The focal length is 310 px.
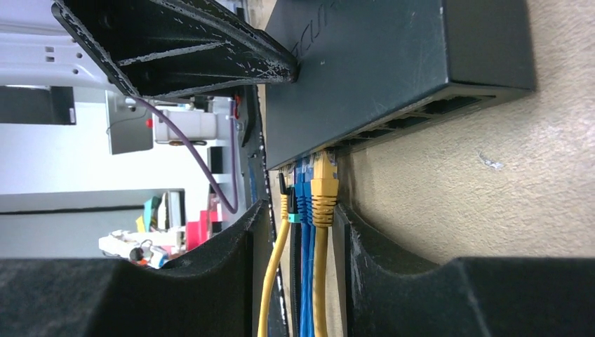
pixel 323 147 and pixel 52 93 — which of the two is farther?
pixel 52 93

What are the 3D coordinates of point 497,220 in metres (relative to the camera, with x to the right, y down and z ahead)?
(0.050, 0.012, 0.078)

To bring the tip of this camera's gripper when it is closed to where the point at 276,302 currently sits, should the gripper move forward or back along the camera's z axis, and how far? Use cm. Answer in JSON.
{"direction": "forward", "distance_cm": 14.3}

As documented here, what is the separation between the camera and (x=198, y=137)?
0.80m

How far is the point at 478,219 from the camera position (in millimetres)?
84

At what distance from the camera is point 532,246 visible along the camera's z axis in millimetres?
70

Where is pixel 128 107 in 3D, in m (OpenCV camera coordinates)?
(-0.676, -0.254, 1.166)

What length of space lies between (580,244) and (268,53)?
0.407ft

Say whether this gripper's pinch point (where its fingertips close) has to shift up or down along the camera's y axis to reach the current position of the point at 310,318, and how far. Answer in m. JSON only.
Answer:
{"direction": "down", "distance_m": 0.047}

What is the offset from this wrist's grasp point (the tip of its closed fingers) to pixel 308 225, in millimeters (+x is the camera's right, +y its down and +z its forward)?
(5, 1, 9)

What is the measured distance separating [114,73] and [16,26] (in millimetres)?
304

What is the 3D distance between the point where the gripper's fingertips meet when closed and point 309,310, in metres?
0.04

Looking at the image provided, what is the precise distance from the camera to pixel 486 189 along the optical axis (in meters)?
0.08

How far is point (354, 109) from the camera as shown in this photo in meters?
0.10

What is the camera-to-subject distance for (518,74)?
66mm

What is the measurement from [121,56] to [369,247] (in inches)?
5.23

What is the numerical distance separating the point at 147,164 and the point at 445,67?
2717 millimetres

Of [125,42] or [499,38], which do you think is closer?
[499,38]

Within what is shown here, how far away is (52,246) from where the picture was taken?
2.43 meters

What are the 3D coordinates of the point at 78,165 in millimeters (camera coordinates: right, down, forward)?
(-1753, -58, 2347)

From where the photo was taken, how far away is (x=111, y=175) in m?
2.40

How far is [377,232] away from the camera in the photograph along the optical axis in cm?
10.0

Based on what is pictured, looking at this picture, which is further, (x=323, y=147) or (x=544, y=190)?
(x=323, y=147)

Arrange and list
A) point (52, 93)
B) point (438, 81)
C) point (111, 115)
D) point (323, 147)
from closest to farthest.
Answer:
point (438, 81) → point (323, 147) → point (52, 93) → point (111, 115)

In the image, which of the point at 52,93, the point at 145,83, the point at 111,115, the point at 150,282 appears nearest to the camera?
the point at 150,282

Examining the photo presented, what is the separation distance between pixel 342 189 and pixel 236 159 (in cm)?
37.4

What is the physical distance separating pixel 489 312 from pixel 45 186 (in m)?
3.01
